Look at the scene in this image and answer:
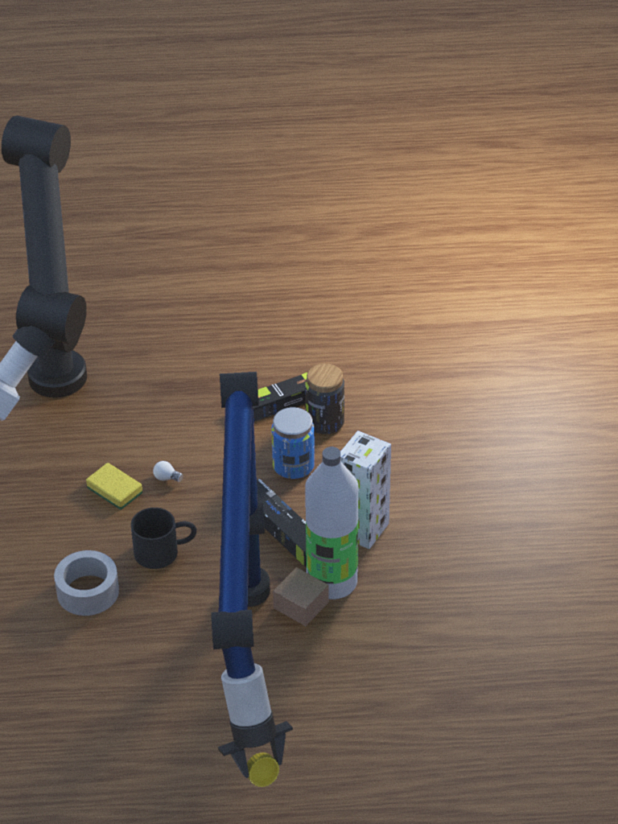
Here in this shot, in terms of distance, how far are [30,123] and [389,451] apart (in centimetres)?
85.1

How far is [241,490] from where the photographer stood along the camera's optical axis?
2.873 metres

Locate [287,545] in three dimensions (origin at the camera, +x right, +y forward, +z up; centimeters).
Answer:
(-3.8, 333.1, -23.6)

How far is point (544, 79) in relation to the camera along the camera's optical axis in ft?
14.449

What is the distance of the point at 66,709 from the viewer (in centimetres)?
309.2

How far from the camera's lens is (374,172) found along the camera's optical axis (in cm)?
414.8

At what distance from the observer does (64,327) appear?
321.9cm

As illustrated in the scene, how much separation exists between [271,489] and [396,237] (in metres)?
0.777

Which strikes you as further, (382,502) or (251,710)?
(382,502)

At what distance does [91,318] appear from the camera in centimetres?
380.3

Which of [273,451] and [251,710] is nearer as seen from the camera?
[251,710]

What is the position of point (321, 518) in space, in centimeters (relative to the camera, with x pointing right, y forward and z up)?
(2.1, 312.3, -17.6)

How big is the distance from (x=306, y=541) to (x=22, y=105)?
1.603 metres

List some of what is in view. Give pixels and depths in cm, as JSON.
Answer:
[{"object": "sponge", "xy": [114, 486], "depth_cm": 342.6}, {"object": "bottle", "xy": [332, 525], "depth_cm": 312.8}]

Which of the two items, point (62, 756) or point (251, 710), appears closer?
point (251, 710)

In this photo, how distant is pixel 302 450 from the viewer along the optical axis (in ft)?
11.205

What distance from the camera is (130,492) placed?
3.416 meters

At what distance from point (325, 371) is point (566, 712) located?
2.642 ft
